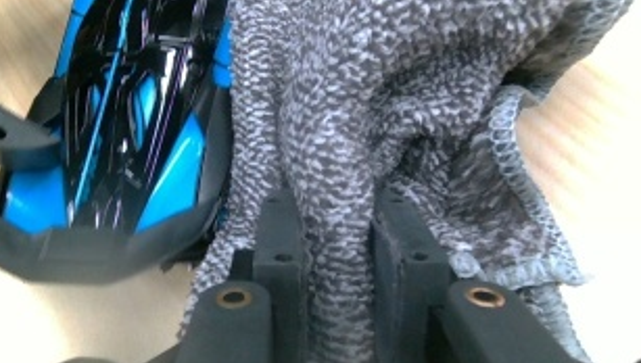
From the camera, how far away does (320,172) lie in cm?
7.9

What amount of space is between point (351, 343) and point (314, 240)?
0.062 ft

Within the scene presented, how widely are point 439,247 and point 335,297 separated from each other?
0.020 meters

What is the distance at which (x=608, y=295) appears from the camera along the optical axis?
0.112 metres

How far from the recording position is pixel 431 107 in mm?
87

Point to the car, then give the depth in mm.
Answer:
(132,86), 117 mm

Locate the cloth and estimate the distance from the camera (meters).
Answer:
(393, 107), 0.088 meters

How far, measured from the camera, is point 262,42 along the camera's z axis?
0.101 metres

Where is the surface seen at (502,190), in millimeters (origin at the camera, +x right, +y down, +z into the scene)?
(36, 2, 92)

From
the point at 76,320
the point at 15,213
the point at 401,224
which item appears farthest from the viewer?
the point at 76,320

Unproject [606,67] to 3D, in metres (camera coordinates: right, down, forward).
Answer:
(0.083, -0.033, 0.139)

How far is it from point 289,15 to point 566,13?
2.11 inches

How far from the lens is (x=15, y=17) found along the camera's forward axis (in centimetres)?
18.5

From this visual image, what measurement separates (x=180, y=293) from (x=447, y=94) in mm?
87

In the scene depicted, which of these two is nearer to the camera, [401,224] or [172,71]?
[401,224]

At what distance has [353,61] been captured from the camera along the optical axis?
81 millimetres

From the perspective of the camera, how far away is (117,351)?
0.119 m

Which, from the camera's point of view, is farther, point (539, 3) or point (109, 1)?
point (109, 1)

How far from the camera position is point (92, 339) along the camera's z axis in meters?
0.122
